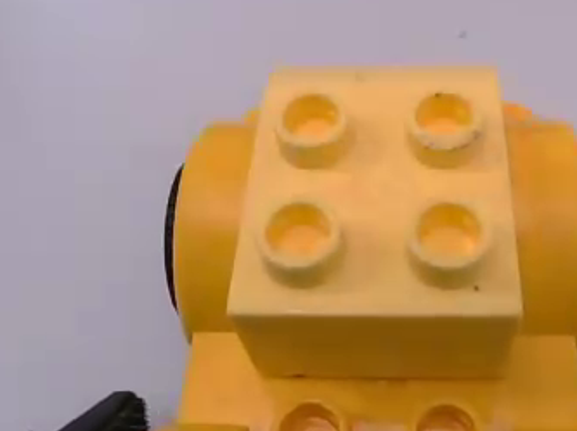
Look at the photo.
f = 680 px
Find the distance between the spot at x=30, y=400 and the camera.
4.6 in.

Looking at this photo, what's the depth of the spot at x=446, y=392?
3.3 in.

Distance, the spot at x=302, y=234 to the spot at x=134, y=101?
3.3 in.

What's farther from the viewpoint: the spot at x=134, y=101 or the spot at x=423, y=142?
The spot at x=134, y=101.

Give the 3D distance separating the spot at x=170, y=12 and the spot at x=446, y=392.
4.6 in.

